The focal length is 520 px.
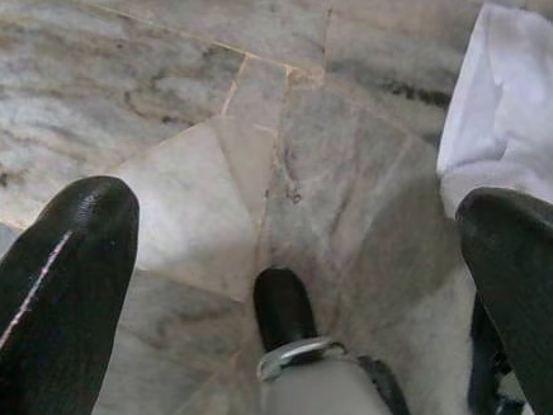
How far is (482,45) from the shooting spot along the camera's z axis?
684mm

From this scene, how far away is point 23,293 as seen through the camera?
64 mm

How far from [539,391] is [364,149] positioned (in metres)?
0.60

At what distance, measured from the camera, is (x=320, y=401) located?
0.24m

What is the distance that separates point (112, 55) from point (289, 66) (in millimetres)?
234

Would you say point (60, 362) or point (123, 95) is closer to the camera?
point (60, 362)

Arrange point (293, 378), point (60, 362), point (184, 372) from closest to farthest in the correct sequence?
point (60, 362), point (293, 378), point (184, 372)

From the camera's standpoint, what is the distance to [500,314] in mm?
92

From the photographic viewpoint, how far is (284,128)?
66.6 centimetres

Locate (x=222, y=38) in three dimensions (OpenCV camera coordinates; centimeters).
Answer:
(-7.2, -22.5, 66.9)

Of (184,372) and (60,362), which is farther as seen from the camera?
(184,372)

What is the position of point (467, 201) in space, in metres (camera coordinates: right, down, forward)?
(0.038, -0.001, 0.101)

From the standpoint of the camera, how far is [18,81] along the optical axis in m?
0.65

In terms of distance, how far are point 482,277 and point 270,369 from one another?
224 mm

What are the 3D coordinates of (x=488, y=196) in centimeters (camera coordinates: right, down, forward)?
(3.9, -0.2, 9.5)

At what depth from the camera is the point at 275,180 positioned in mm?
662

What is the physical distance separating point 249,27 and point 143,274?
0.35m

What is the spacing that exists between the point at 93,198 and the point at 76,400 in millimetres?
32

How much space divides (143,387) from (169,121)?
334 millimetres

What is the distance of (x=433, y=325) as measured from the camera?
2.178 feet

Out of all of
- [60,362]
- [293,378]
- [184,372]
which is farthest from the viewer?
[184,372]

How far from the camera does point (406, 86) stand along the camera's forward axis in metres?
0.68

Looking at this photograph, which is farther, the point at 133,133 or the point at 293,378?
the point at 133,133
